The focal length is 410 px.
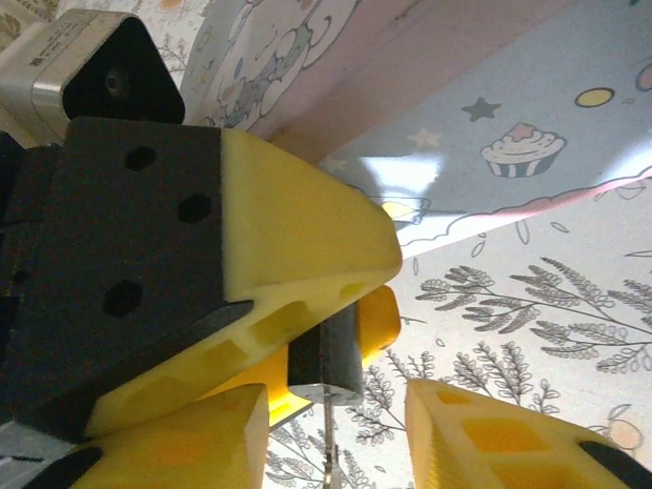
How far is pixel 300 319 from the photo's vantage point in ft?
0.236

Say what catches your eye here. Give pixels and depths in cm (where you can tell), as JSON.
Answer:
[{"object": "padlock", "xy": [327, 354], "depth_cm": 8.3}, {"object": "key", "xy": [327, 440]}]

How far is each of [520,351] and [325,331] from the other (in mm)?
110

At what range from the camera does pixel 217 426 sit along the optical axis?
0.234 feet

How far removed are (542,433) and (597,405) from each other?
10.1 centimetres

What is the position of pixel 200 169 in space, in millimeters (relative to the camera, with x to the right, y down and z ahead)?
(-21, -12, 69)

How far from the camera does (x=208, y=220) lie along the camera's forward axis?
6.3 centimetres

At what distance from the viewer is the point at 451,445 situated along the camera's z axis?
6.4 cm

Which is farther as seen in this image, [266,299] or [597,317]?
[597,317]

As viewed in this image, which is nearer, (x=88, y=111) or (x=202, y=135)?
(x=202, y=135)

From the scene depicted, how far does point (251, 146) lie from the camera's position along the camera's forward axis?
72 millimetres

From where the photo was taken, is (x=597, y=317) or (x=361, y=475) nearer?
(x=597, y=317)

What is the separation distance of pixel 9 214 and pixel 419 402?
8.7cm

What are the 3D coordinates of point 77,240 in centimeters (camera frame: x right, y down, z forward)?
(-3.9, -0.1, 6.4)

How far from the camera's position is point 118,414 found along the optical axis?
0.065m

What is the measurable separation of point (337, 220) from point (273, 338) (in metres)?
0.024

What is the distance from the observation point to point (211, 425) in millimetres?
72

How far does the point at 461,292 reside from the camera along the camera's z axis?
0.177 meters
